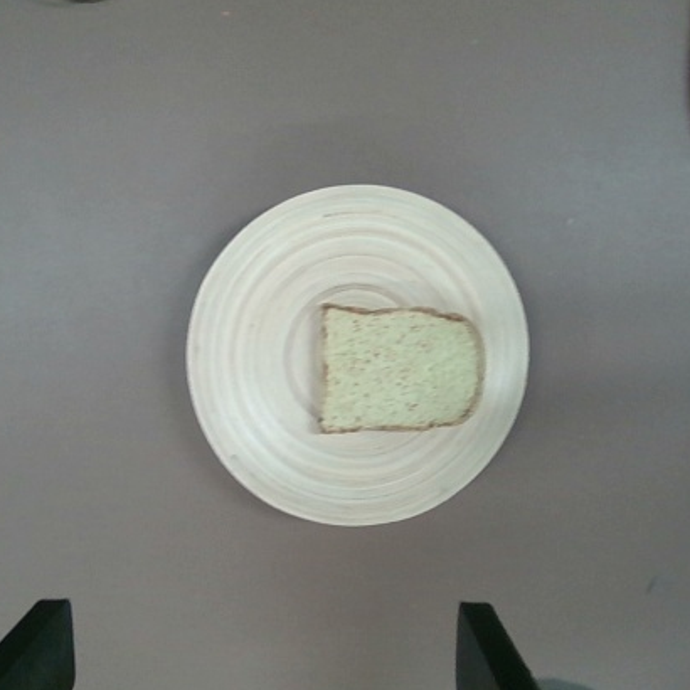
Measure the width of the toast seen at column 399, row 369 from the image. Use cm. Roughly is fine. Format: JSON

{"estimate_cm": 15}

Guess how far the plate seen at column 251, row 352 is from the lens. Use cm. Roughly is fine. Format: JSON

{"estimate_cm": 60}

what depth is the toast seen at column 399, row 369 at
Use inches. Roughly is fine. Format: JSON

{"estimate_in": 23}

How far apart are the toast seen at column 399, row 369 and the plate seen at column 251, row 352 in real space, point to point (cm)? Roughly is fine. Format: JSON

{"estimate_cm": 14}

